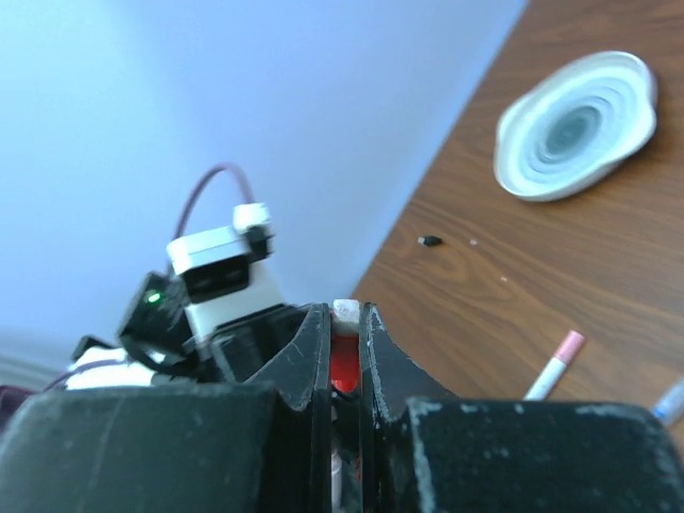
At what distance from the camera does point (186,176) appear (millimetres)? 665 millimetres.
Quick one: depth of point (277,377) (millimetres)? 84 millimetres.
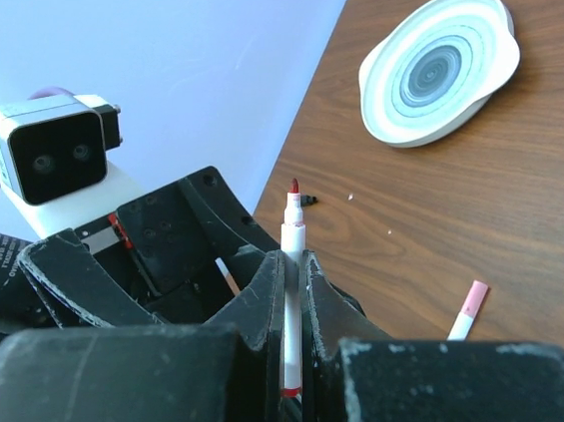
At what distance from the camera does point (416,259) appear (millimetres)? 390 millimetres.
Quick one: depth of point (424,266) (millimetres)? 380 millimetres.
